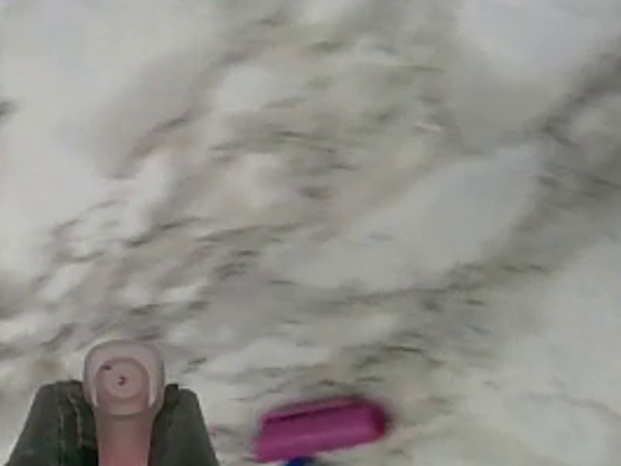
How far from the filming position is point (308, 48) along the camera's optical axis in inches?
9.76

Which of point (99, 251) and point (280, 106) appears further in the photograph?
point (99, 251)

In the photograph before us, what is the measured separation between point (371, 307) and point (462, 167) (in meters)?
0.047

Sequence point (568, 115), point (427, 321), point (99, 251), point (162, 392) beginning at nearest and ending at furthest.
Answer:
1. point (162, 392)
2. point (568, 115)
3. point (427, 321)
4. point (99, 251)

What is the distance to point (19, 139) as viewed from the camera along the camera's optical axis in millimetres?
294

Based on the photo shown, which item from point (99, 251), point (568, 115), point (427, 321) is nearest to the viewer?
point (568, 115)

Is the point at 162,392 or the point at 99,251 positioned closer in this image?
the point at 162,392

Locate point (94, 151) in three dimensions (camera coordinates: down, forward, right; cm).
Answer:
(-2.6, 28.4, -6.8)

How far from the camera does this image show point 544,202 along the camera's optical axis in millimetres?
235

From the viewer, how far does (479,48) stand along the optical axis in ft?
0.760

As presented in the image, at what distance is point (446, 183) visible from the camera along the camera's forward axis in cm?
24.3

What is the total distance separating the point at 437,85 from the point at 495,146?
2.1cm

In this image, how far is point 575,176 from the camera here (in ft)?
0.758

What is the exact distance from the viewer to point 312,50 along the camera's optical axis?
248mm

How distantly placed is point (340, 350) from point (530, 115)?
8.4 centimetres

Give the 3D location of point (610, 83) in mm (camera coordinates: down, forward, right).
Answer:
(-33, 223, 67)

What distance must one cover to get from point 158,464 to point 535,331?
0.519ft

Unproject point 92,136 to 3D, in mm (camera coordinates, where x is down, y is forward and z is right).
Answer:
(-30, 282, -68)

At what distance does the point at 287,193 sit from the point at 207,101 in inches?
1.37

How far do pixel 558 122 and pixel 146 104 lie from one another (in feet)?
0.378

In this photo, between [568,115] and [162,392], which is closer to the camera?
[162,392]

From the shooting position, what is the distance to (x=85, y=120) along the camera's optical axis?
0.924 feet

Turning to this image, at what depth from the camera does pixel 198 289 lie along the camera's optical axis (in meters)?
0.282
